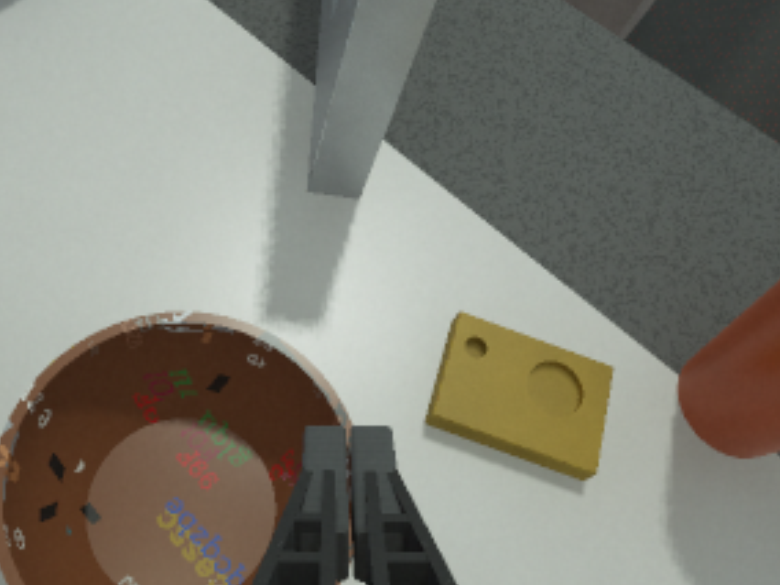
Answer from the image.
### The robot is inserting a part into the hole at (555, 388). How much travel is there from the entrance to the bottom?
0.4cm

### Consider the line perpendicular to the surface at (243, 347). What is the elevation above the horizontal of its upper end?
11°

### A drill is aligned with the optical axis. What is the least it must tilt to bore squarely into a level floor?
30°

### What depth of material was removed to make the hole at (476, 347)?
0.5cm

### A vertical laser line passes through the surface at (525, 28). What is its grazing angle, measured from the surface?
90°

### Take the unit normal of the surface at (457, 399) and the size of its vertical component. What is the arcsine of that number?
90°

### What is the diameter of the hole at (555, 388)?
2.5cm

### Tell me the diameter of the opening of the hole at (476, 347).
1.0cm

